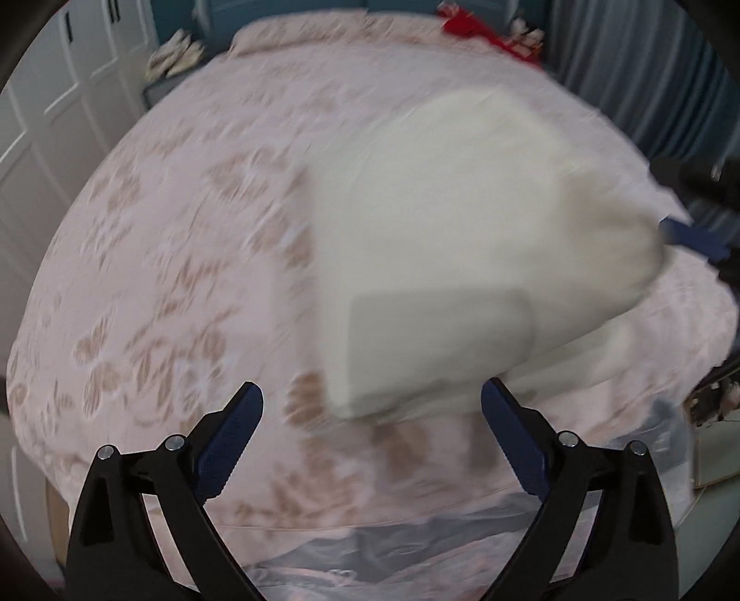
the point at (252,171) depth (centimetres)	36
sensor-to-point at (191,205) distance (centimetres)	32
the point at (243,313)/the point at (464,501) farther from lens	point at (243,313)
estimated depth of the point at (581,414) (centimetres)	20
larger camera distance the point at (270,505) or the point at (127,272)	point at (127,272)
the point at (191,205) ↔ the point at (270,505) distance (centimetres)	37
